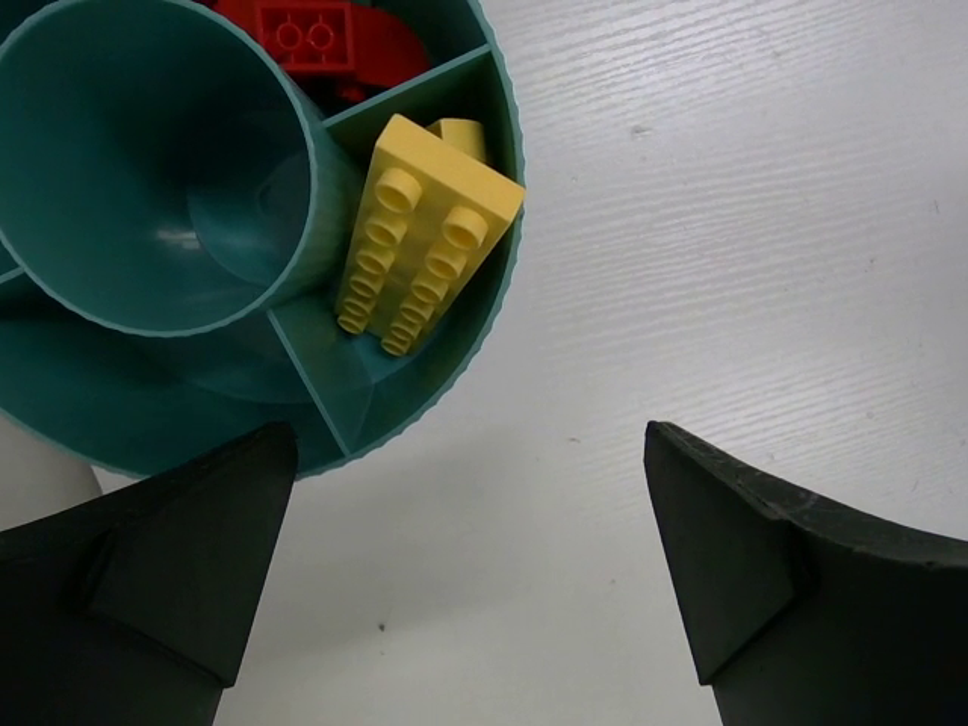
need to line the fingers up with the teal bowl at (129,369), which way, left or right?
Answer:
left
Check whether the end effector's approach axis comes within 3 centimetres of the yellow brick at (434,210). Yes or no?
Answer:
no
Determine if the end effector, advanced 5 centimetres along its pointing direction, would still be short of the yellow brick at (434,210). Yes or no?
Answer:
no
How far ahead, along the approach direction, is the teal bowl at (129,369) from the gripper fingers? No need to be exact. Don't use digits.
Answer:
four centimetres
